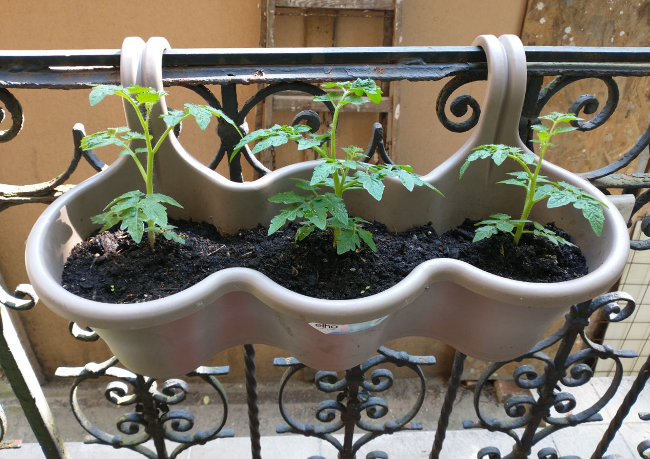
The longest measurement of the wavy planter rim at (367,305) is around 53.6 centimetres.
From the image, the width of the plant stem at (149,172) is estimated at 0.5 centimetres.
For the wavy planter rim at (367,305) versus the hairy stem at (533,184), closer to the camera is the wavy planter rim.
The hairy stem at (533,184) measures 0.7 centimetres across.
